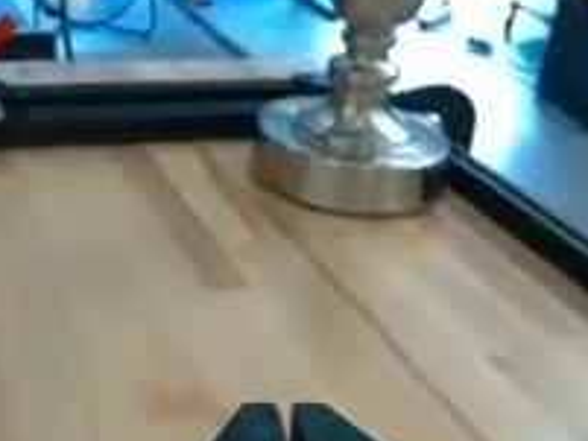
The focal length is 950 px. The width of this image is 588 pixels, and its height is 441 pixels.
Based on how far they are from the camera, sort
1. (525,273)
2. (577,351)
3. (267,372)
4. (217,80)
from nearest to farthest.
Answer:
(267,372)
(577,351)
(525,273)
(217,80)

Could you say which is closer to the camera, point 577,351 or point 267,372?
point 267,372

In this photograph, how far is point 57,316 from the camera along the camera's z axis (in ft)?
1.458

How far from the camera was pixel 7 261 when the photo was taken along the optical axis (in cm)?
48.5

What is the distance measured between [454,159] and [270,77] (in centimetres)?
17.5

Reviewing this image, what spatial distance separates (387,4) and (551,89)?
129.92 inches

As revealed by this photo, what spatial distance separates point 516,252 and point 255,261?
0.160 meters

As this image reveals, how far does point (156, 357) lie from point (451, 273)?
19.1cm

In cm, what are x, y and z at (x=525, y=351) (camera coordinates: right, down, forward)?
(11.1, 6.5, 47.1)

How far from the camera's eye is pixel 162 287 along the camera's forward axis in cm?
48.1

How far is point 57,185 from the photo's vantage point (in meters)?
0.577

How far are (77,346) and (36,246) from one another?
9.8 cm

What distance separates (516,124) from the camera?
3496 mm

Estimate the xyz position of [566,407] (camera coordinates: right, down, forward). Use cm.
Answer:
(12.1, 8.4, 43.3)

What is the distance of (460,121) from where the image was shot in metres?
0.725

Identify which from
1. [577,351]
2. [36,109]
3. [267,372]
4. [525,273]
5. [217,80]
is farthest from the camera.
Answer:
[217,80]

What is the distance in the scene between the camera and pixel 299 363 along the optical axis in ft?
1.431

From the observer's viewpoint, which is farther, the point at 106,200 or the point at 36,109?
the point at 36,109

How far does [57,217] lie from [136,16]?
3664mm

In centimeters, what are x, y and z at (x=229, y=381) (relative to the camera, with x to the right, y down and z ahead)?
(-2.9, 7.1, 41.6)

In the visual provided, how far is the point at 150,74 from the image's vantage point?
750 mm

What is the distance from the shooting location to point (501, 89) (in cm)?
385.2
